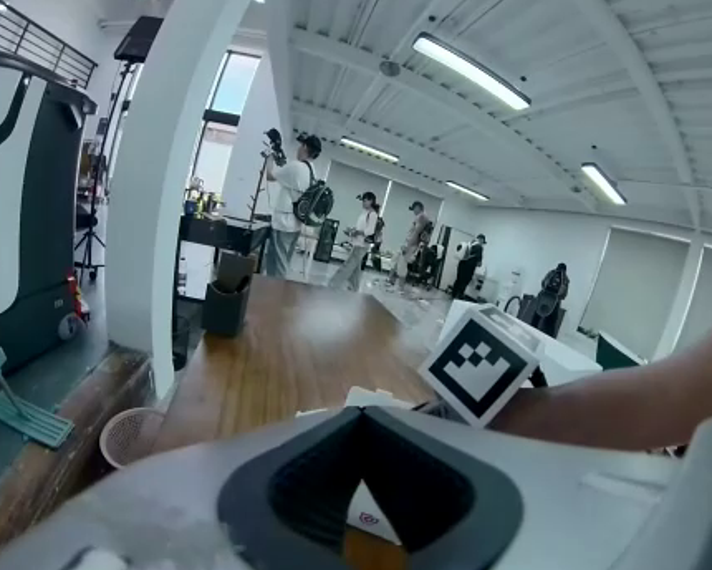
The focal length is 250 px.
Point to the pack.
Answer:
(373, 521)

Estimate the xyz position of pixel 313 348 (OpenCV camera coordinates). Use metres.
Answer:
(-0.095, 0.145, 0.553)

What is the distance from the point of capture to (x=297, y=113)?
12.034ft

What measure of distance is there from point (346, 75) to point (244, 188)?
338.4cm

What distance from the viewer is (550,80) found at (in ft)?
4.93

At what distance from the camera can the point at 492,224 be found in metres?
4.51

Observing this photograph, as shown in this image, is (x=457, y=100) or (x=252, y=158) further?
(x=252, y=158)

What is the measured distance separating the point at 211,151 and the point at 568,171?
7054mm

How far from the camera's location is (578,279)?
3.43 metres

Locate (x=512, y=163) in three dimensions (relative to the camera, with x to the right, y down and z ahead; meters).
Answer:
(2.540, -1.959, 3.437)

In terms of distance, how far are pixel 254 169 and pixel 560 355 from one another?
5.89 metres

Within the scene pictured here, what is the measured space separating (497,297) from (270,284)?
15.003ft

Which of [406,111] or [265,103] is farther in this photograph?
[265,103]

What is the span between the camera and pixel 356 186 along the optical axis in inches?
188.20

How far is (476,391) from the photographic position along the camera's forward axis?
6.23 inches

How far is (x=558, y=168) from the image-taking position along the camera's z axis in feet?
9.25

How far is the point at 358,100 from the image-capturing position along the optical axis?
316.6 centimetres

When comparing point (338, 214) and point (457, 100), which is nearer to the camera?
point (457, 100)
